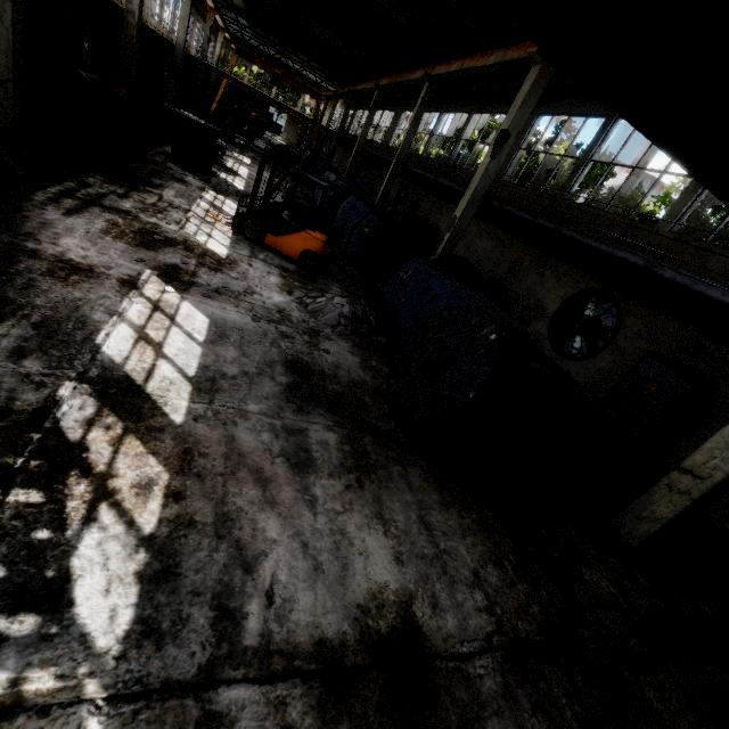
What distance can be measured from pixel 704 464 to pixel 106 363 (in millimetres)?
8151

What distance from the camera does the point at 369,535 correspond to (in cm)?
402

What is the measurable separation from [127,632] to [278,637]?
1.07m

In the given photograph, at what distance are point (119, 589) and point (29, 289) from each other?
4.42m

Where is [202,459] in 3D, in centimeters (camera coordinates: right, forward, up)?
(-174, 391, -102)

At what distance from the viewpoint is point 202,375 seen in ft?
16.4

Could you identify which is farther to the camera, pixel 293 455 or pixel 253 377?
pixel 253 377

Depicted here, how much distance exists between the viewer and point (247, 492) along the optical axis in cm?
381

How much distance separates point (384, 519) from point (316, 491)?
2.88 feet

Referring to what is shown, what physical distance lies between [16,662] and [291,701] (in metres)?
1.73

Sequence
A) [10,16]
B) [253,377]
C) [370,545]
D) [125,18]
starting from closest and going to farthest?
[370,545], [253,377], [10,16], [125,18]

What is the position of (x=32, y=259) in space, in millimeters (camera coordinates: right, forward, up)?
(-5024, 5516, 1594)

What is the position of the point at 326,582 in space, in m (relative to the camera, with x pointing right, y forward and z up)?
(-0.35, 3.39, -2.03)

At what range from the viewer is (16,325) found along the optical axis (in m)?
4.33

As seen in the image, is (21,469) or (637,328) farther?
(637,328)

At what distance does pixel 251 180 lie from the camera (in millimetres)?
18719

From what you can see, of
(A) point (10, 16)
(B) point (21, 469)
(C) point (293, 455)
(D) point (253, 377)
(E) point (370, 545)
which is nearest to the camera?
(B) point (21, 469)

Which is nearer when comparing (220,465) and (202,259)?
(220,465)

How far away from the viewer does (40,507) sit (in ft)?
9.54

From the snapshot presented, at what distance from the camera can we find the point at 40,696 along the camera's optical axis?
2129 millimetres

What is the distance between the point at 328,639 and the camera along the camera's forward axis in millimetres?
3012

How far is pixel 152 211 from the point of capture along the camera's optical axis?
9.24m

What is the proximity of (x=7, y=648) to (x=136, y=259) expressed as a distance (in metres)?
6.27
